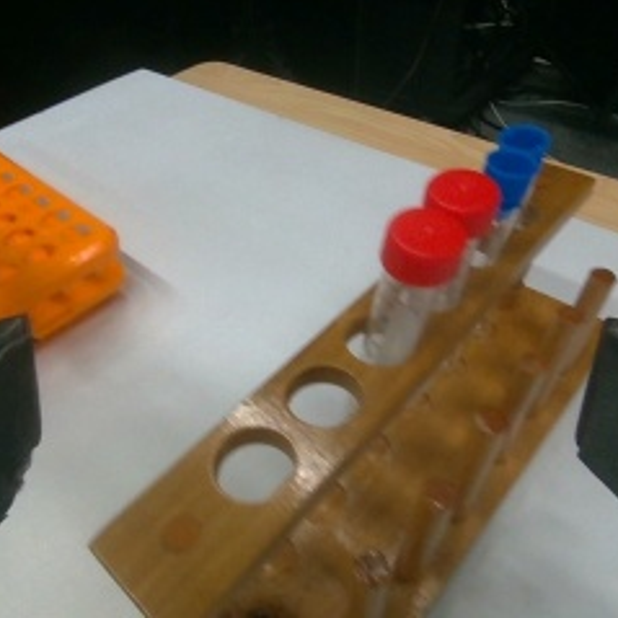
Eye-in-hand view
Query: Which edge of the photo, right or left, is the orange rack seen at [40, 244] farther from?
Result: Right
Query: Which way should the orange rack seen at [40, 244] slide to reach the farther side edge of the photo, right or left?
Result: Right
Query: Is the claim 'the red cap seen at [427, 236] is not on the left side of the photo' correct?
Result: Yes
